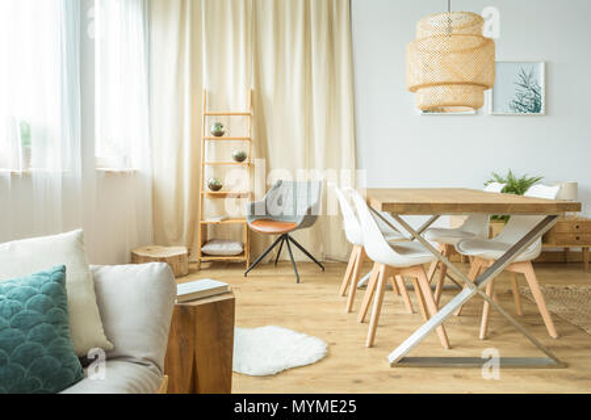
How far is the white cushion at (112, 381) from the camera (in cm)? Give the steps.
Opposite edges: (60, 392), (159, 392)
Real span ≈ 24.8 cm
Span in the image = 159 - 60 = 99 px
Focal length ≈ 440 px
Depth = focal length * real span / span in the image = 440 * 24.8 / 99 = 110.2 cm
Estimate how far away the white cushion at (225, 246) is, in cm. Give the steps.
Opposite edges: (201, 247), (244, 247)
Real span ≈ 39.0 cm
Span in the image = 244 - 201 = 43 px
Depth = focal length * real span / span in the image = 440 * 39.0 / 43 = 399.1 cm
